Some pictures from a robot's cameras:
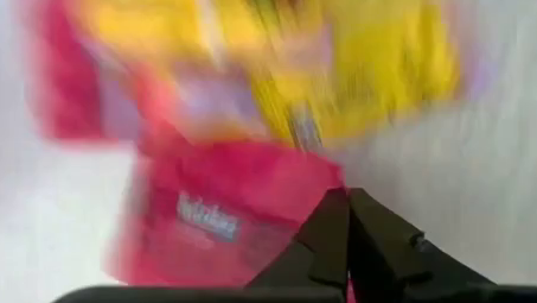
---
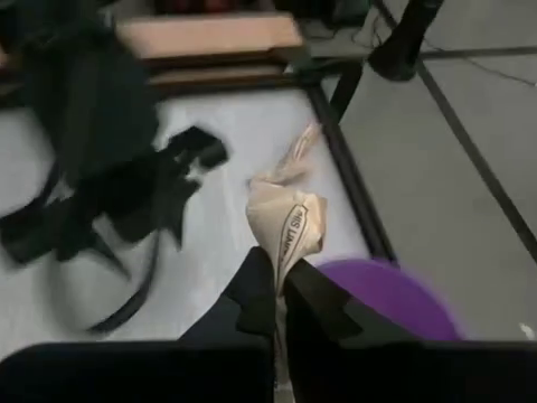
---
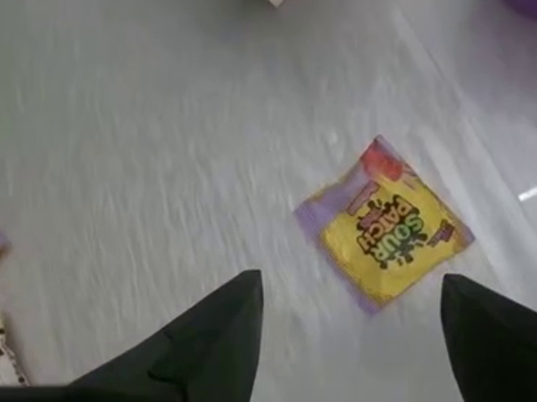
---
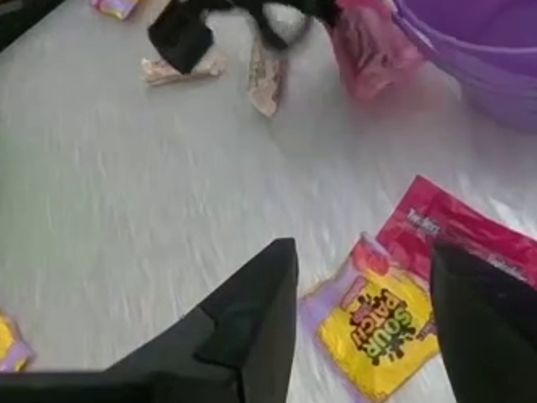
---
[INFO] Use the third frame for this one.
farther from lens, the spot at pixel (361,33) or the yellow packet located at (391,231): the spot at pixel (361,33)
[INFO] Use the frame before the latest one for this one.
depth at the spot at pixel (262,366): 27.9cm
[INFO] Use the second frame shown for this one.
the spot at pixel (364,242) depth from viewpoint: 44.0cm
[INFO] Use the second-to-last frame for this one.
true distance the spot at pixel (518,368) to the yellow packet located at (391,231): 19.5cm
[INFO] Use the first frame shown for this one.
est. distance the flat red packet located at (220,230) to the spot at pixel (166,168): 3.1cm
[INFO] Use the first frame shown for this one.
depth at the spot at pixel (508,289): 3.4cm
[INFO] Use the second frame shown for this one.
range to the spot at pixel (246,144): 48.6cm
